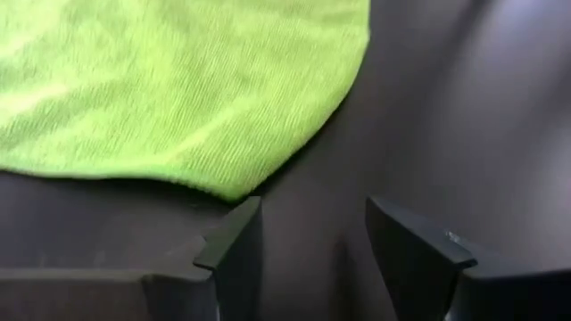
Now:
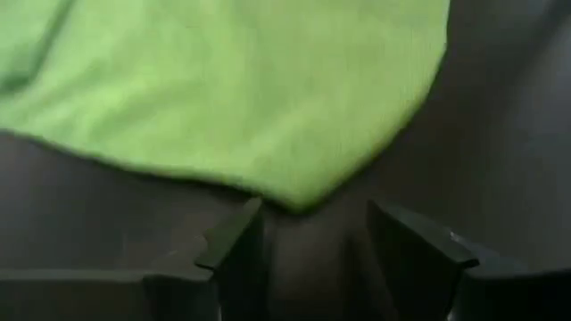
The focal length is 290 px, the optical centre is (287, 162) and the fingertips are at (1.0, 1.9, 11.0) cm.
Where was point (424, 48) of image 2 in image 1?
[347, 43]
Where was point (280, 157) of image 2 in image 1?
[213, 153]
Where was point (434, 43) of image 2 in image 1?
[357, 38]
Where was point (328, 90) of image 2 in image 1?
[257, 85]
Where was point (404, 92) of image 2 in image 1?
[330, 83]
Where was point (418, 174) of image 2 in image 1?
[353, 164]
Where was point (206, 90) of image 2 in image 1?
[132, 90]
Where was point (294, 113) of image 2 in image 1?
[225, 110]
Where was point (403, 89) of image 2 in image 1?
[329, 81]
